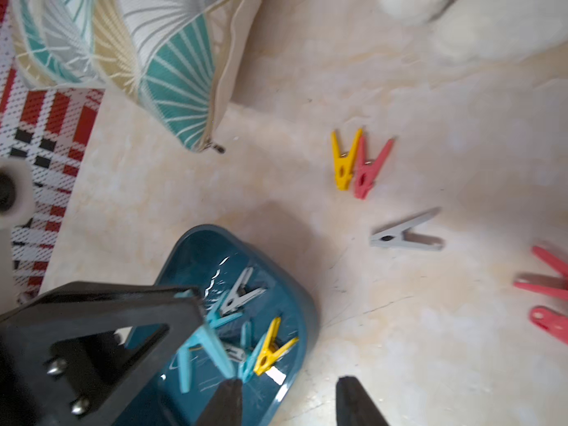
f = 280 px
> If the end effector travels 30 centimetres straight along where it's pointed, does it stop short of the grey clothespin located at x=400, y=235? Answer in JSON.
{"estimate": false}
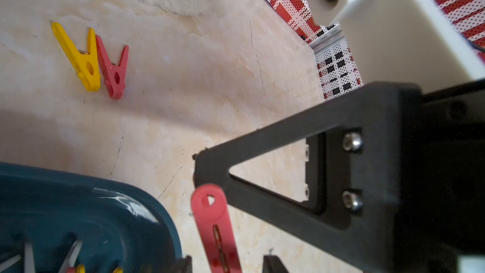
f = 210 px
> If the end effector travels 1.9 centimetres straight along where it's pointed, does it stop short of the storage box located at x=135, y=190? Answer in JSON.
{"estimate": true}
